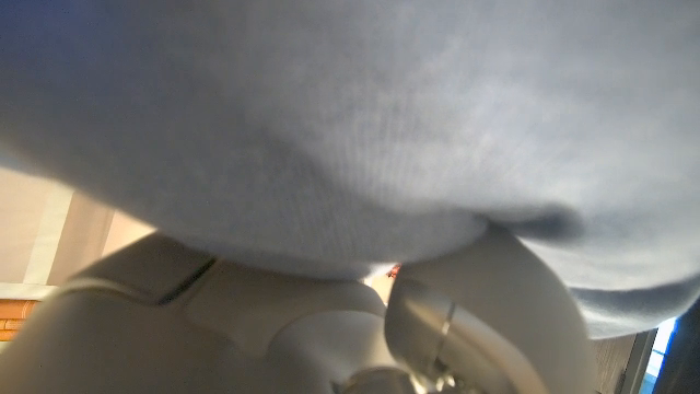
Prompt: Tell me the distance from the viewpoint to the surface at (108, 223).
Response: 30.4 centimeters

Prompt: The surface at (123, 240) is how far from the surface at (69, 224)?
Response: 5.1 centimeters

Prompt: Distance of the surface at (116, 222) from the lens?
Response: 30.9 centimeters

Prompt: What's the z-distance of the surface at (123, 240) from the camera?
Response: 31.7 centimeters

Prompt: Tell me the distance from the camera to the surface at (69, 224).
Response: 28.5 centimeters

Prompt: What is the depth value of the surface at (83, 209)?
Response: 28.9 centimeters

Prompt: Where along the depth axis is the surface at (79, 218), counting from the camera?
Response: 28.8 centimeters

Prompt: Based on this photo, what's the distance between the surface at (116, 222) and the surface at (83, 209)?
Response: 3.3 centimeters

